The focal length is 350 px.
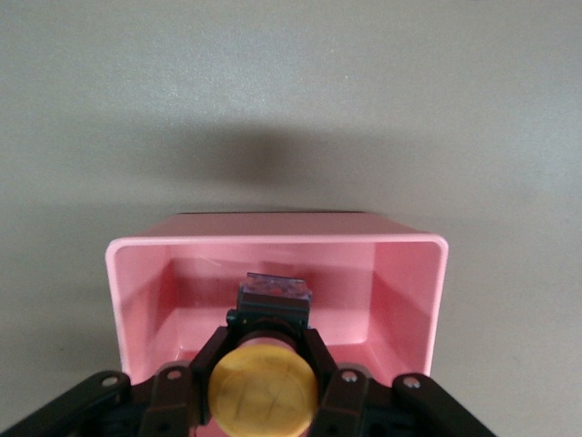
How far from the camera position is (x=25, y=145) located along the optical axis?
0.193 meters

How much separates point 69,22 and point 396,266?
8.64 inches

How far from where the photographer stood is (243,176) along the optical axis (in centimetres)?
21.1

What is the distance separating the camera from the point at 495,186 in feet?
0.757

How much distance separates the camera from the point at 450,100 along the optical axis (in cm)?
21.3

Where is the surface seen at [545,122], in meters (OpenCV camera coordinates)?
(0.162, -0.063, 0.224)

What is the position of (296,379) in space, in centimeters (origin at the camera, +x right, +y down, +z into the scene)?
(0.1, 5.5, 12.0)

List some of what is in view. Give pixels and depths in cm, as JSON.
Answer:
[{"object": "orange-yellow push-button", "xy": [264, 391], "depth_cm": 11.9}]

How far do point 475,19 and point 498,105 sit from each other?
5.2 cm

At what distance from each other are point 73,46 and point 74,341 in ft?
0.580

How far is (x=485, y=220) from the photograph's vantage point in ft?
0.775

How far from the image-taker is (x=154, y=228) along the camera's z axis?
0.169 metres

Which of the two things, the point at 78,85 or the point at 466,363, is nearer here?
the point at 78,85

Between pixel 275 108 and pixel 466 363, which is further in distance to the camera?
pixel 466 363

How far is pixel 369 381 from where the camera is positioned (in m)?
0.114

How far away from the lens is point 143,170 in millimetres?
204

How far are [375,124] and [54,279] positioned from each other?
0.713 feet
